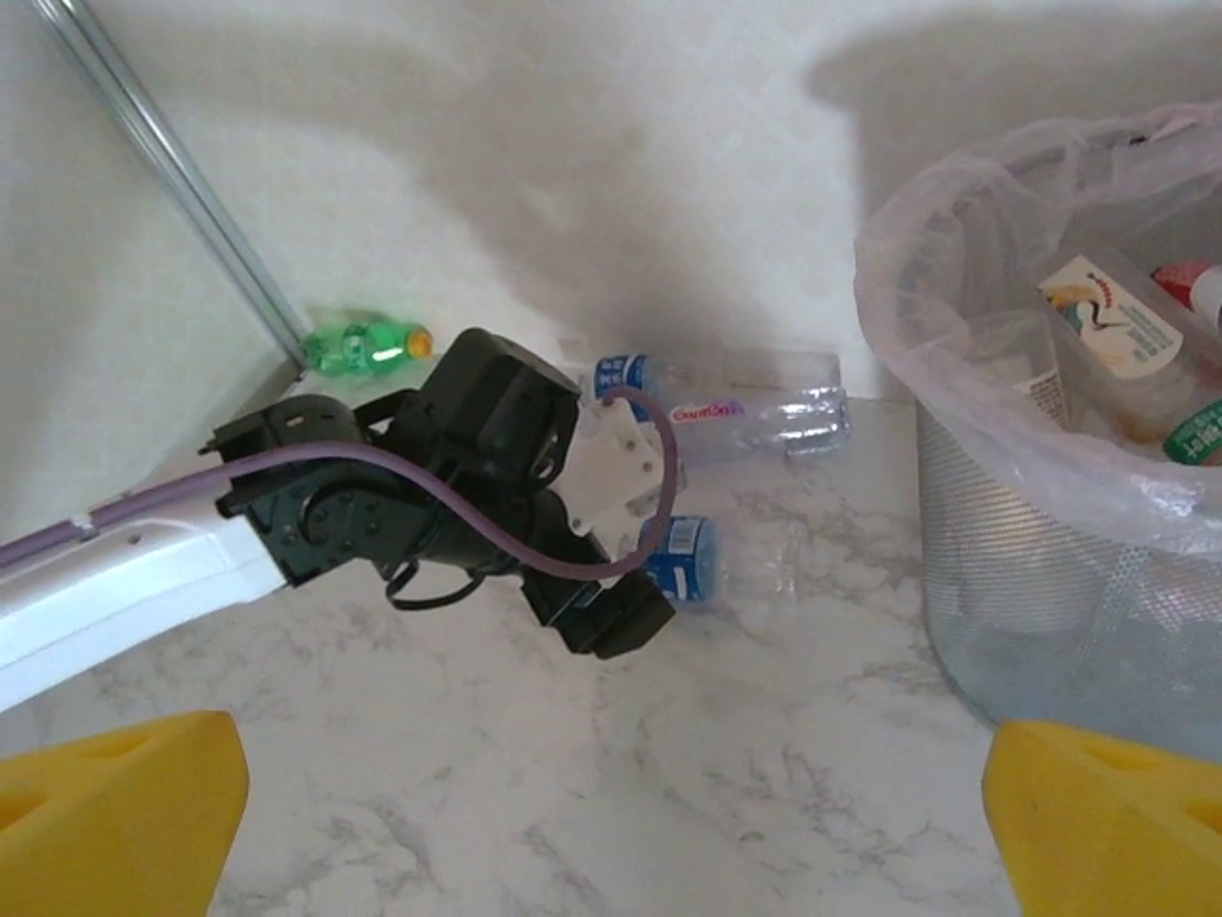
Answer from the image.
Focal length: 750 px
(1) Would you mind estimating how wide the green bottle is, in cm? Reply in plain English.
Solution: 6.2 cm
